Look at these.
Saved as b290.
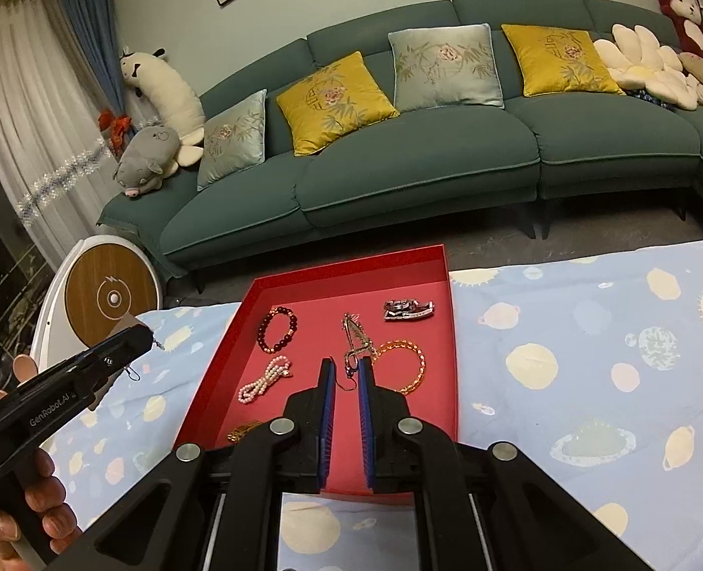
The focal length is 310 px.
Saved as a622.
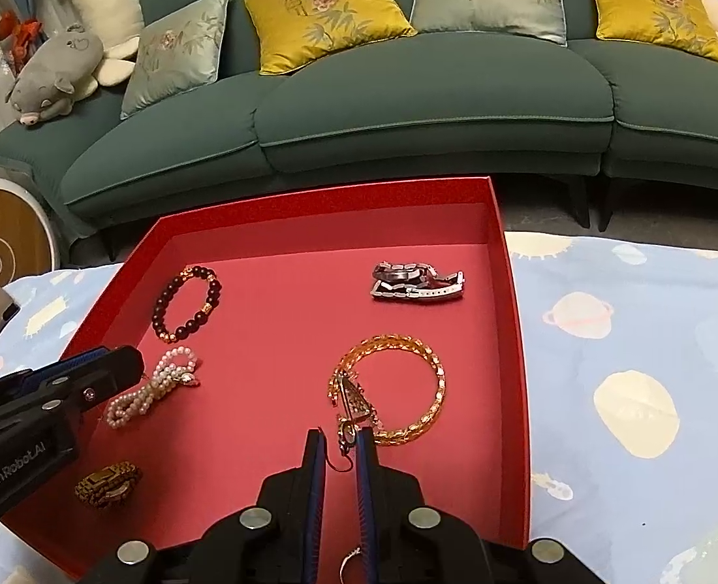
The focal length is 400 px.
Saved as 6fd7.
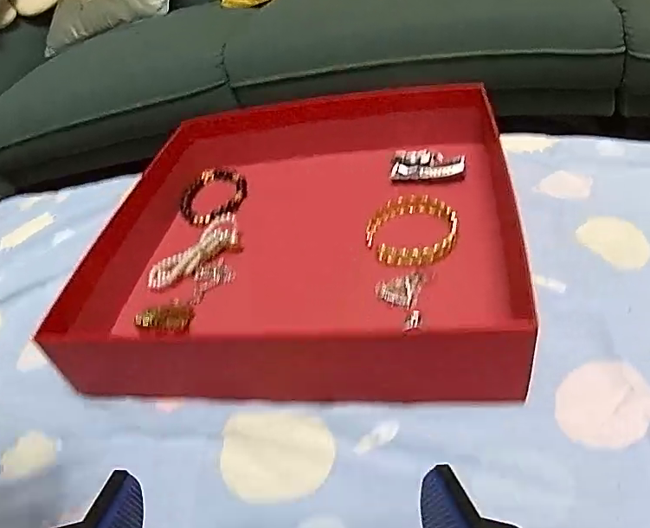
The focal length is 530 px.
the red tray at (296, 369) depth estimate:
221 millimetres
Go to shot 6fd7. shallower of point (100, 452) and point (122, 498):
point (122, 498)
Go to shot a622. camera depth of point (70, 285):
349 millimetres
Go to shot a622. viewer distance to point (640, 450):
134 millimetres
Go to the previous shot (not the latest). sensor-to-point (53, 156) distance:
923 millimetres
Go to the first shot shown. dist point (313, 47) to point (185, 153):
809 millimetres
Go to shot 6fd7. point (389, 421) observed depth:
221 millimetres
